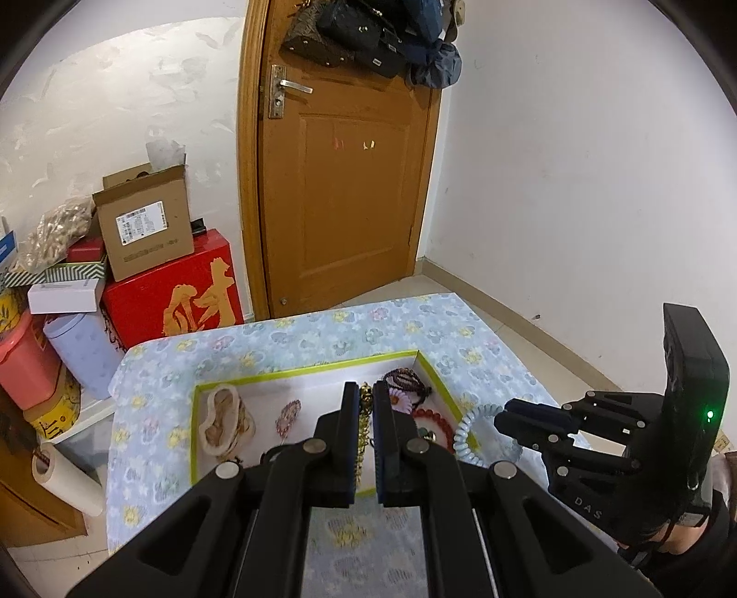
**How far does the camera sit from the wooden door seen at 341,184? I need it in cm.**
97.7

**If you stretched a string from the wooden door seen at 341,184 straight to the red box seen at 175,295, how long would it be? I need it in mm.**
693

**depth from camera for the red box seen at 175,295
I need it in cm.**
64.6

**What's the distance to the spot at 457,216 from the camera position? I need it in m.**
1.312

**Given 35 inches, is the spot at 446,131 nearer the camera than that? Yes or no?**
No

